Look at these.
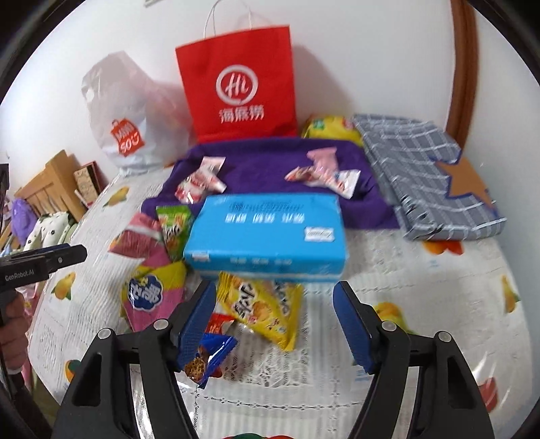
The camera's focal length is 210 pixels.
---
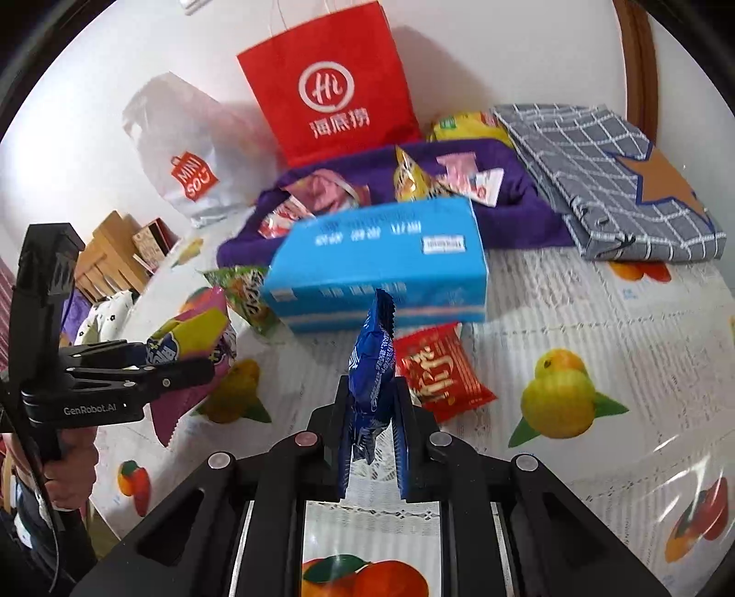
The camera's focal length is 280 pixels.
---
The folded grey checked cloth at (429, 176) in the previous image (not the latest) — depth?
0.297 meters
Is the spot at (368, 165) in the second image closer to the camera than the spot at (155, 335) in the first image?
No
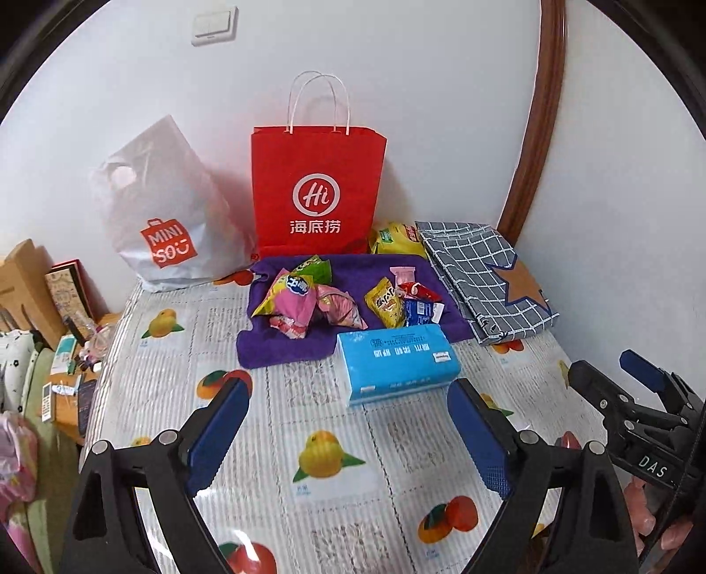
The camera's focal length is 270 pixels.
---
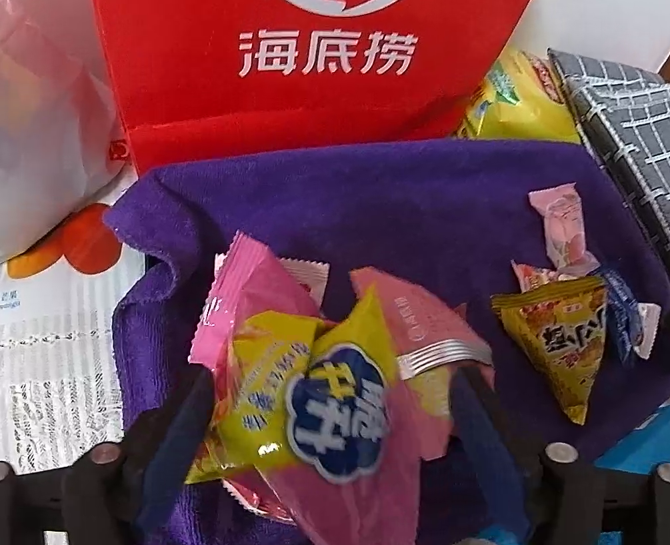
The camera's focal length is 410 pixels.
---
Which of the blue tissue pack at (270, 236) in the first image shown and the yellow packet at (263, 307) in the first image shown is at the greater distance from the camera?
The blue tissue pack
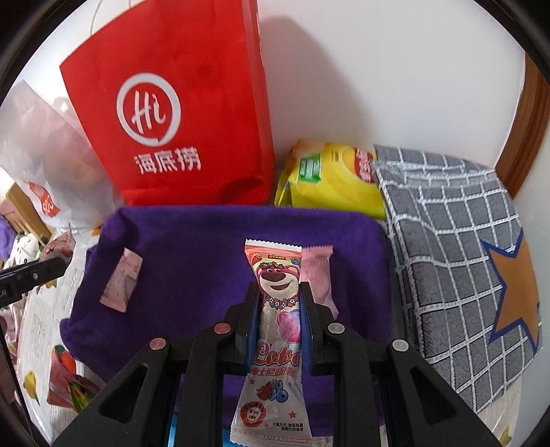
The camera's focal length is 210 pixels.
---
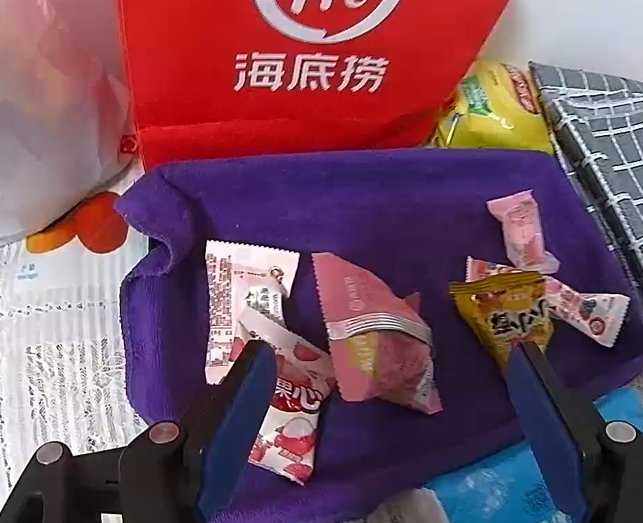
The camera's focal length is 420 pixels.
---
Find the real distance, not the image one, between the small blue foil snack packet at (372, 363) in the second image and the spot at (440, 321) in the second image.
0.108 meters
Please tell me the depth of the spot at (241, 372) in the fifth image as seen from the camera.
0.062 meters
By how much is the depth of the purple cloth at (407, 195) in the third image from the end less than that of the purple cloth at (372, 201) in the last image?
0.047 meters
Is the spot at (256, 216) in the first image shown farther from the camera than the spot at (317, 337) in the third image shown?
No
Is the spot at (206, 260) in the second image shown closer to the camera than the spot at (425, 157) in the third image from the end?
No
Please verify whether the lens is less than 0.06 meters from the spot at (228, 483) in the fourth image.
No
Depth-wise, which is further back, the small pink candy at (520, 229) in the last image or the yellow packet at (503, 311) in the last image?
The small pink candy
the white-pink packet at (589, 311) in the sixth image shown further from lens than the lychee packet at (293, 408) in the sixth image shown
Yes
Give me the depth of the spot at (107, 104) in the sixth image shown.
0.255 meters
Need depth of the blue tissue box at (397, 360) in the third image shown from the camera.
0.334 meters
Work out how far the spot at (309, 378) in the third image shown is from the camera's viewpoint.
0.368 meters
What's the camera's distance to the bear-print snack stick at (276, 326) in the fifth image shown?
0.091 meters
